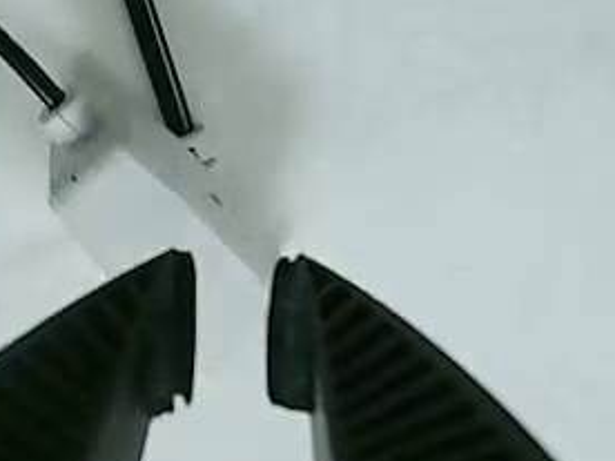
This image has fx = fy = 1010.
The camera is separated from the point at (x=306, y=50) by 212 mm.
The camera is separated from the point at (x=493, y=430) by 100 mm.
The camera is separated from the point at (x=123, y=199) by 207 mm.
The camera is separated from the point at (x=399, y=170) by 236 mm.
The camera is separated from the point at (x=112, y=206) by 207 mm.
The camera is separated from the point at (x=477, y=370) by 279 mm.
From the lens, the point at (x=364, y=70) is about 219 mm away.
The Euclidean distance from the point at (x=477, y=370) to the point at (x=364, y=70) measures 99 mm.
